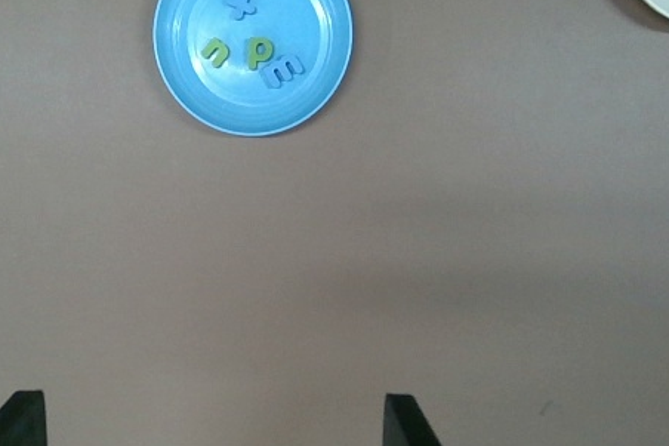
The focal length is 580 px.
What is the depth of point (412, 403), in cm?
14.1
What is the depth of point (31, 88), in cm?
60.7
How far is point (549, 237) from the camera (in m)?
0.62
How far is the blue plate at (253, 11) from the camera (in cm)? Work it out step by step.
True span: about 19.8 cm
Edge pixels: (153, 34), (351, 34)
Apparent span = 351 - 153 = 198 px
Distance = focal length * true span / apparent span = 580 * 19.8 / 198 = 58.0 cm
